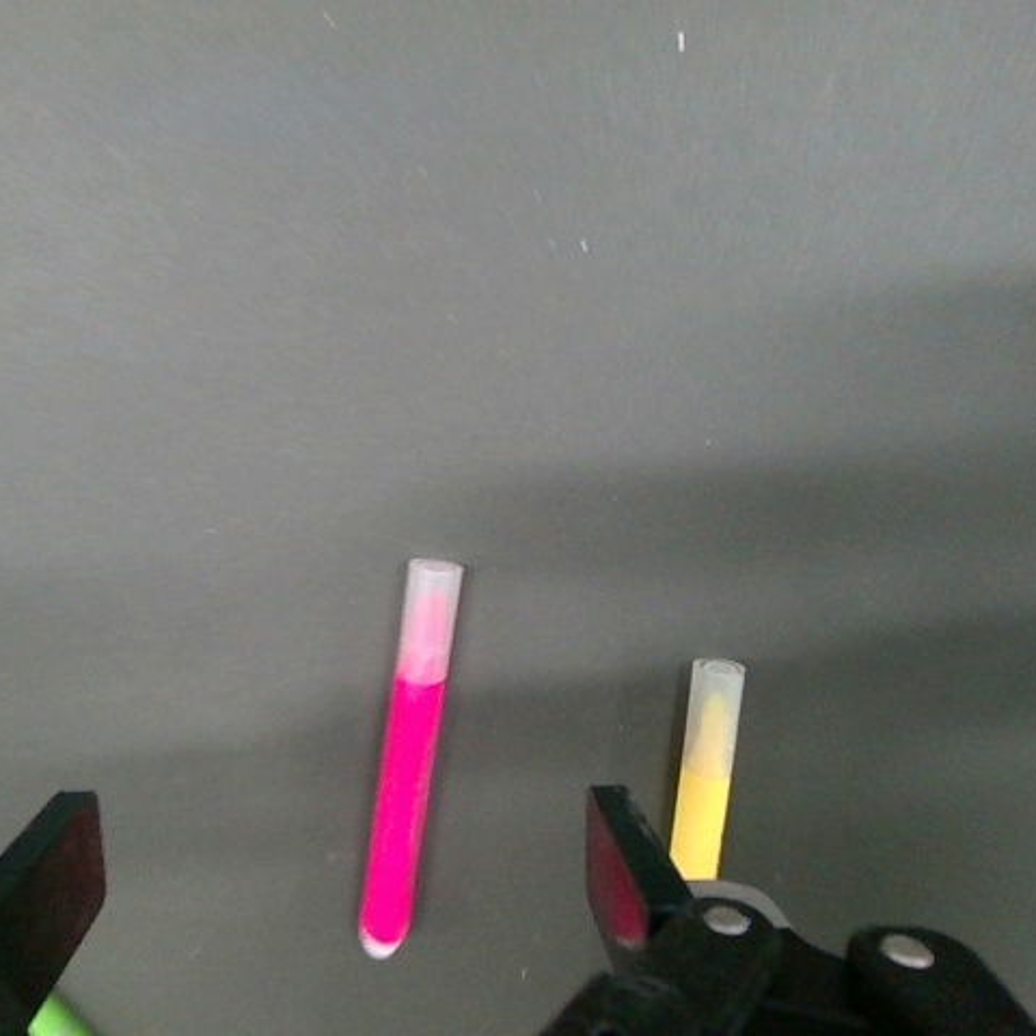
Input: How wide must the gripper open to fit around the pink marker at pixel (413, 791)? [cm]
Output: 2 cm
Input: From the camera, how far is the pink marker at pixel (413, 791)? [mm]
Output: 265 mm
